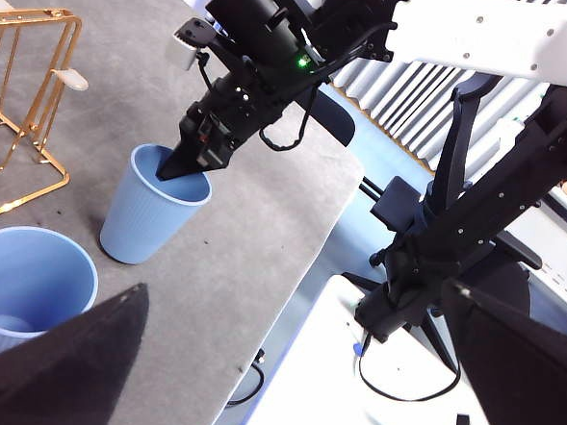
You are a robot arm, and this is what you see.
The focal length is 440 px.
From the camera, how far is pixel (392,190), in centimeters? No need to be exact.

181 centimeters

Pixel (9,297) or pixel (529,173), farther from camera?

pixel (529,173)

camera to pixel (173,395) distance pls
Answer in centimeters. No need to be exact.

40 centimeters

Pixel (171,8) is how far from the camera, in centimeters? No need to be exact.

91 centimeters

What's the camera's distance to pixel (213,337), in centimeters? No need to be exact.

47 centimeters

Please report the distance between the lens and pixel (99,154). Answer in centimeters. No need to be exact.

54 centimeters

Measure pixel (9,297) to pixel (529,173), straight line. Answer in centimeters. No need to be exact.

49 centimeters

